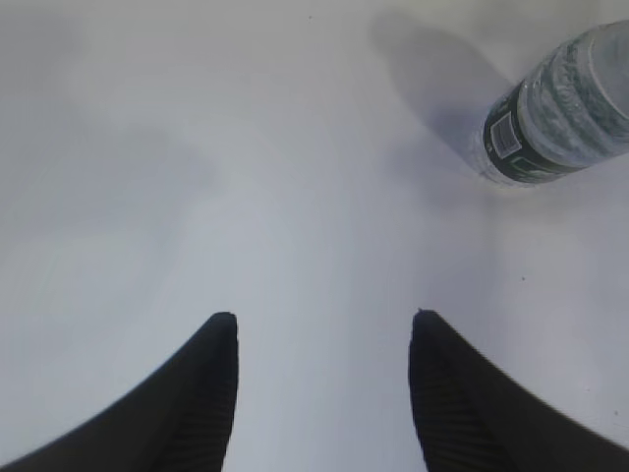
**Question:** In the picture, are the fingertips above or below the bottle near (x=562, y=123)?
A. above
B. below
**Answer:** B.

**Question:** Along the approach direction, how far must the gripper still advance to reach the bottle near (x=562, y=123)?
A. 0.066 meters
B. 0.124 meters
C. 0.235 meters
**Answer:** B.

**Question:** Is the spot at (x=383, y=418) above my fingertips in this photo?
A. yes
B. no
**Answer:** B.

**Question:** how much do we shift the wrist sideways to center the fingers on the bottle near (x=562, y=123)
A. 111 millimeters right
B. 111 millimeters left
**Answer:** A.

